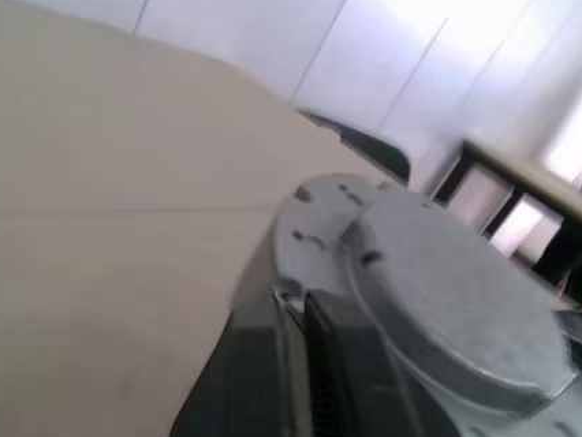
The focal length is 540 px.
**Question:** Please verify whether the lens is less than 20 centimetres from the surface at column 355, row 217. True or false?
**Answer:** true

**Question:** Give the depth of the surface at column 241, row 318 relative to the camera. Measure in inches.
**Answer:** 3.4

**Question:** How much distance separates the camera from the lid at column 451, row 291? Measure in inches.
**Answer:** 4.6

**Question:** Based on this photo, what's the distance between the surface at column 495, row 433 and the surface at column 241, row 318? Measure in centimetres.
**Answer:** 5.5

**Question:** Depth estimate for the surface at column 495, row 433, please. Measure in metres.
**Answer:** 0.101

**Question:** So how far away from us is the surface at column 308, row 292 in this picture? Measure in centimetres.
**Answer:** 9.4

